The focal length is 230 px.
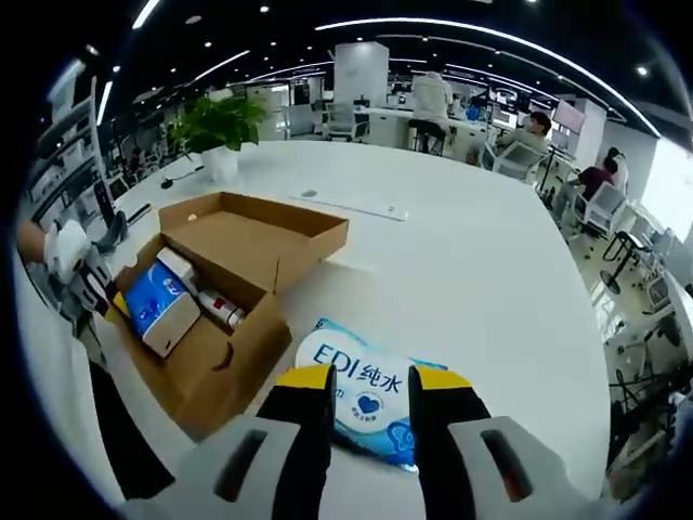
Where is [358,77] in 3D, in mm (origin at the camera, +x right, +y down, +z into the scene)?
(-137, -4338, 3989)

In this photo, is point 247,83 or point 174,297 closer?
point 174,297

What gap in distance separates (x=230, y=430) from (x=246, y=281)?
0.177m

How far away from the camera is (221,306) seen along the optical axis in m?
0.248

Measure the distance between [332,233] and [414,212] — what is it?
273 mm

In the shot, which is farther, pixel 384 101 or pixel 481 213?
pixel 384 101

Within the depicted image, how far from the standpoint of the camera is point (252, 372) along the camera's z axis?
18.9 cm

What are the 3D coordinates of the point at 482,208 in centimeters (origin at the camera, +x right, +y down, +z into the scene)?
(31.0, -14.9, 53.6)

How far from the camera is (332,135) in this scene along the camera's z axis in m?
2.837

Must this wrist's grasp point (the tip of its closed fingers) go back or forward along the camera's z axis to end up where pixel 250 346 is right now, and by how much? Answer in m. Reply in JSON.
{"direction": "forward", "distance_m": 0.052}

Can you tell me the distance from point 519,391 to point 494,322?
0.109 m

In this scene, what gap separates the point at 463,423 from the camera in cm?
5.7

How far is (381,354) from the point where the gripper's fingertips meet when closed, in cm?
5.9

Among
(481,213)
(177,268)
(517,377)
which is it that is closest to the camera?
(517,377)

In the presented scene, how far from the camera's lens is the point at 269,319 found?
19.9cm

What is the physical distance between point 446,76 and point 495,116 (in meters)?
2.429

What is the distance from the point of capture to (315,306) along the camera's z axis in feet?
0.976

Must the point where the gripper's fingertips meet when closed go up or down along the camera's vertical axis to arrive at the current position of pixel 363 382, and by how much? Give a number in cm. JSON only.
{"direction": "down", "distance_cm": 3.8}

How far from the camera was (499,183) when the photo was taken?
0.713 metres

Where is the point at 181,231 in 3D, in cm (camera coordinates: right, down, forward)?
(-30.1, -5.5, 28.3)

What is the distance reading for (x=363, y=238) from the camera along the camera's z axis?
41.1 centimetres

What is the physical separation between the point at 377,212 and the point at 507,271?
0.290m

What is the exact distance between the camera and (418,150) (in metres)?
2.526

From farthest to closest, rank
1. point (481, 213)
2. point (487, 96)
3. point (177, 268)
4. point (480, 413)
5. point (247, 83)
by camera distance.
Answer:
point (247, 83) > point (487, 96) > point (481, 213) > point (177, 268) > point (480, 413)

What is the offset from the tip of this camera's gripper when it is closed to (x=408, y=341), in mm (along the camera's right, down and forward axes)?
(42, 37, 134)

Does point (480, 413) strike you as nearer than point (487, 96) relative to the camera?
Yes

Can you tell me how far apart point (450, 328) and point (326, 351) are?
172mm
